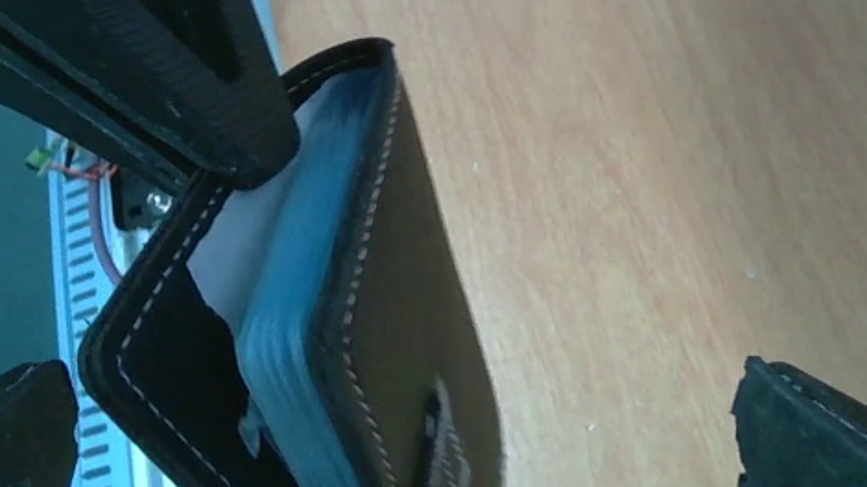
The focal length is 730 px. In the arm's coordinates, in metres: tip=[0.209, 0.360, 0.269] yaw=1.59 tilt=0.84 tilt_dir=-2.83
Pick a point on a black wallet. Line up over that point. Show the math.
Black wallet: pixel (393, 366)
Going straight down, the gripper lands at: (403, 401)
Gap right in the picture ~ 0.000 m
Gap up in the picture ~ 0.005 m
Picture right, in the arm's axes = (cos(yaw), sin(yaw)) = (cos(1.59), sin(1.59)) = (-0.019, 1.000)
Picture up, in the arm's axes = (-sin(yaw), cos(yaw)) = (-1.000, -0.019)
Move = gap right * picture right + gap up * picture up = 0.000 * (-0.019, 1.000) + 0.005 * (-1.000, -0.019) = (-0.005, 0.000) m
Target = tip + move = (0.209, 0.360) + (-0.005, 0.000) = (0.204, 0.360) m
Length of the move = sqrt((-0.005)**2 + 0.000**2) = 0.005 m
Lined up before moving (within 0.02 m)? 0.005 < 0.02, so yes
